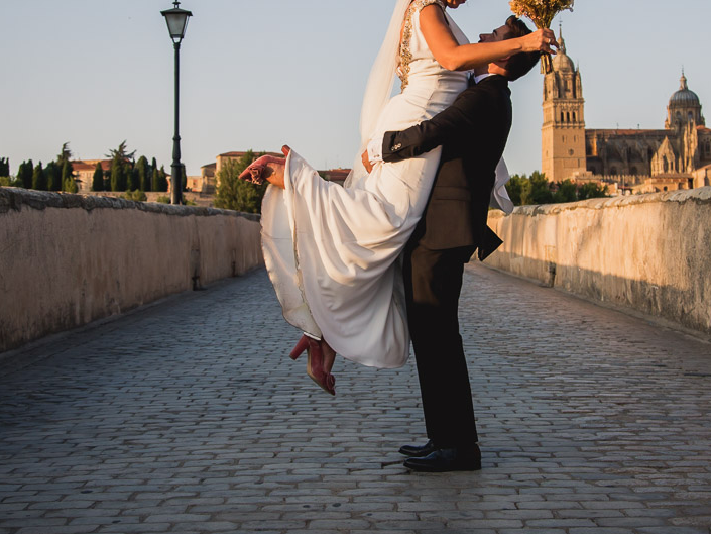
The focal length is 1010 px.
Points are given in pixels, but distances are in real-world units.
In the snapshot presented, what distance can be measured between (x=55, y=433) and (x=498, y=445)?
205 cm

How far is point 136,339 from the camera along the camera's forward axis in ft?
29.2

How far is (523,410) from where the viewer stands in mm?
5325

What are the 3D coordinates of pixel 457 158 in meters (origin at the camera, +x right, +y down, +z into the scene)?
(0.40, -0.42, 3.90)

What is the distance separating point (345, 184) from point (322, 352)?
0.72 m

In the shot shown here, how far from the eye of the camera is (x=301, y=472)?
3988 millimetres

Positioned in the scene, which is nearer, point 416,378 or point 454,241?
point 454,241

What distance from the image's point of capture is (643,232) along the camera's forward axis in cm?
1077

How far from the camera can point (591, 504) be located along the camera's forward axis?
348cm

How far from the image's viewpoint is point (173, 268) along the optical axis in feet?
47.4

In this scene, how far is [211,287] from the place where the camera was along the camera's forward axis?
55.0 ft

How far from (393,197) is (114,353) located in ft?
14.9

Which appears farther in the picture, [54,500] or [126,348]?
[126,348]

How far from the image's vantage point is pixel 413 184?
3.89 metres

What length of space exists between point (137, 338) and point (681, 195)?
5.19 metres

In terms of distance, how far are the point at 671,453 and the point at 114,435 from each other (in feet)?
8.15

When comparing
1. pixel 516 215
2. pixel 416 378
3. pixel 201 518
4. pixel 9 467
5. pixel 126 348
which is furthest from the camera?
pixel 516 215

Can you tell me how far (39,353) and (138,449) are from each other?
363 cm

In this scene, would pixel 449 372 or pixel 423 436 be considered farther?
pixel 423 436

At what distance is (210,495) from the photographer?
3679mm

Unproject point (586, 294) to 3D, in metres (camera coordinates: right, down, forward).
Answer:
(3.16, 0.37, 13.79)

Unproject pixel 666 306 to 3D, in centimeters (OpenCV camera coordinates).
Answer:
(308, 39, 998)

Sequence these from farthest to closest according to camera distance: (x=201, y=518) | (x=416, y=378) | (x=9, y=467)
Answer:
(x=416, y=378) > (x=9, y=467) > (x=201, y=518)
